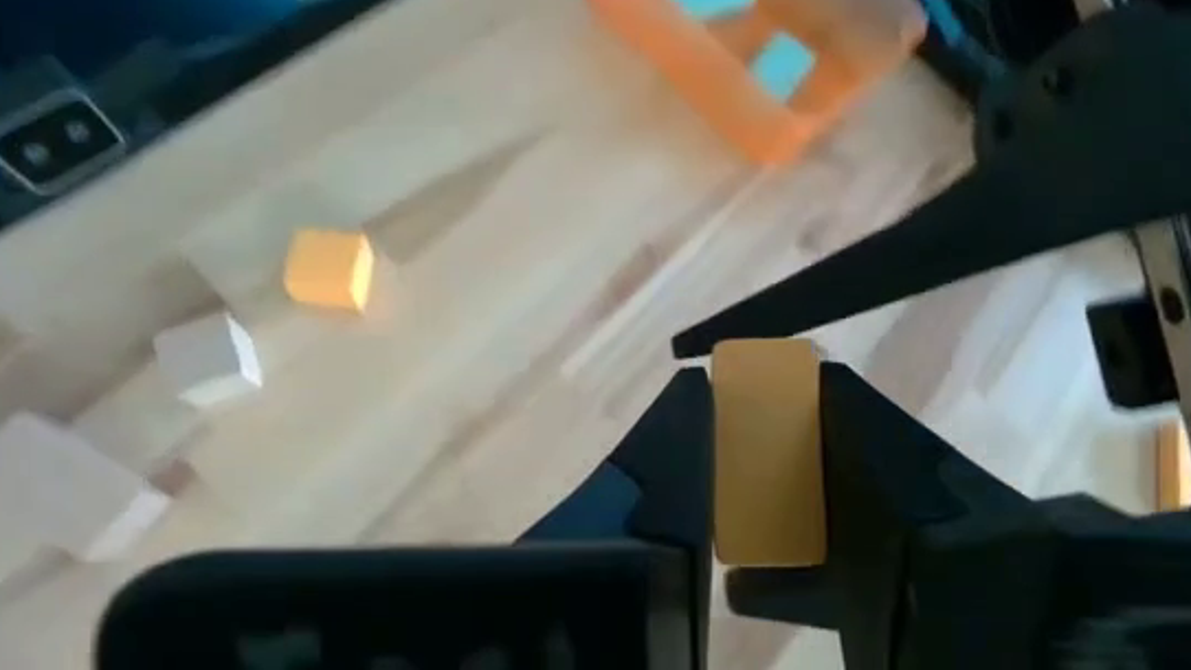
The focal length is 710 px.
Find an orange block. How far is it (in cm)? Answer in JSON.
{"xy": [330, 262], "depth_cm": 32.8}
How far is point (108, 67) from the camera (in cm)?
32.5
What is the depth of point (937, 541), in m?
0.057
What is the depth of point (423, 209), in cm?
37.7
